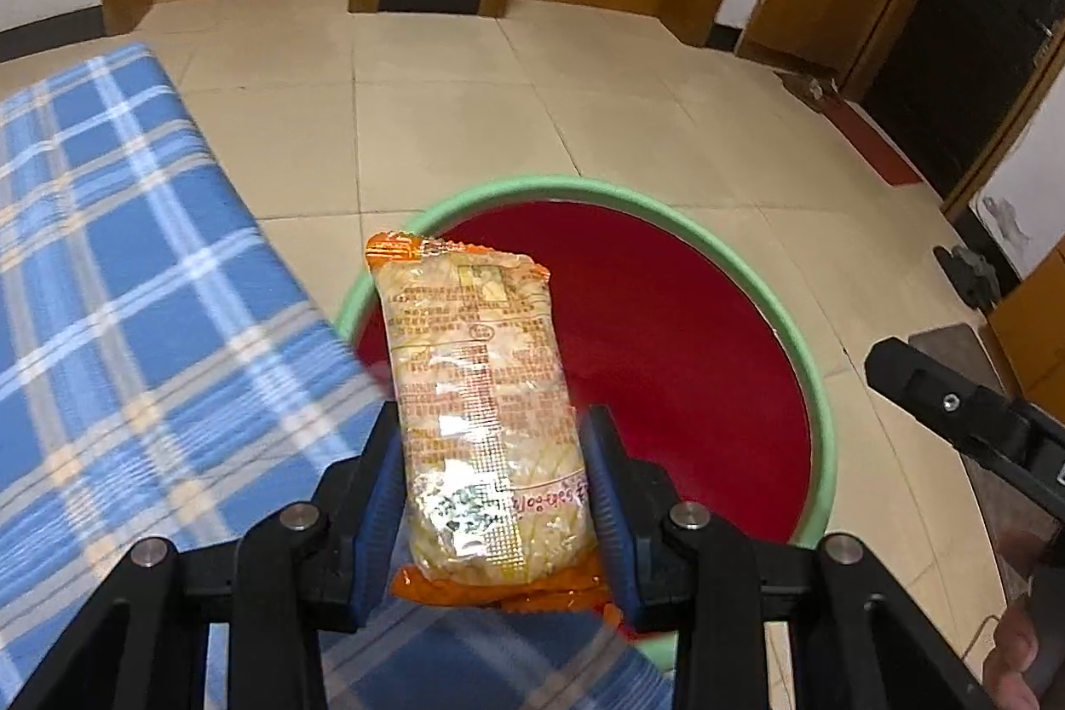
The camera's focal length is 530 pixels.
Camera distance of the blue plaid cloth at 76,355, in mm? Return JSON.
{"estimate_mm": 149}
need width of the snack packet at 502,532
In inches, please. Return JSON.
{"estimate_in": 1.5}
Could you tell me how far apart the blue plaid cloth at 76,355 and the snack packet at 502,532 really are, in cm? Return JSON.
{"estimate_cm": 17.2}
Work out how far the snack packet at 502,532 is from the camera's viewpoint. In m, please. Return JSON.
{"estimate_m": 0.095}
